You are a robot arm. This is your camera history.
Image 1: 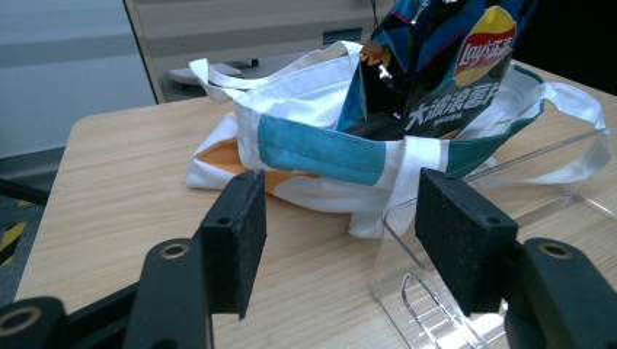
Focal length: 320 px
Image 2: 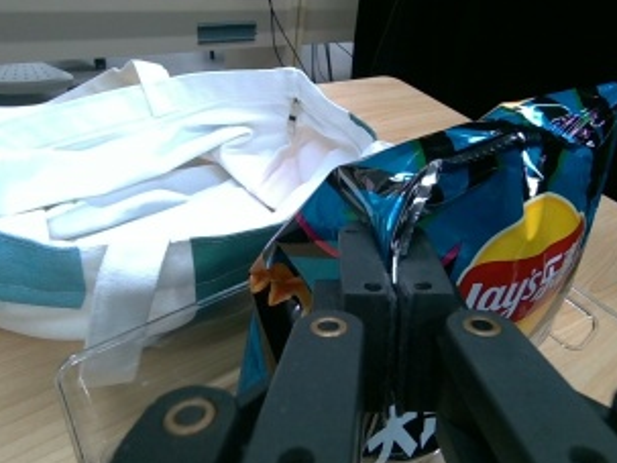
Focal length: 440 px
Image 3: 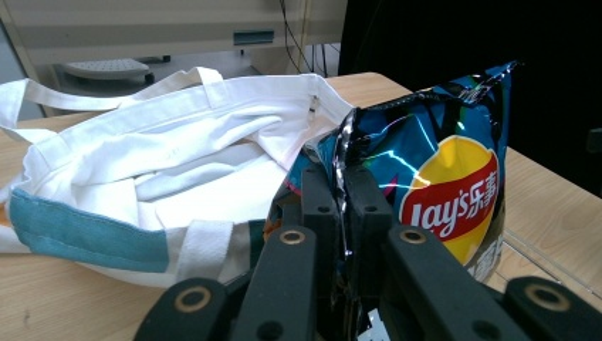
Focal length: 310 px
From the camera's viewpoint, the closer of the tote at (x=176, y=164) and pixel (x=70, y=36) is the tote at (x=176, y=164).
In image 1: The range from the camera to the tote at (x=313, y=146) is 217 millimetres.
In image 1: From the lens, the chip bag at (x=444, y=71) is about 217 millimetres away.
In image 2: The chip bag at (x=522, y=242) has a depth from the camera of 139 millimetres.
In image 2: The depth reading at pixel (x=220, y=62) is 2155 millimetres.
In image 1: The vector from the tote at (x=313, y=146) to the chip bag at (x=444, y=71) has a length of 104 millimetres.
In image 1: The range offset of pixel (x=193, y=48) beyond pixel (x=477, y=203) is 1238 millimetres.
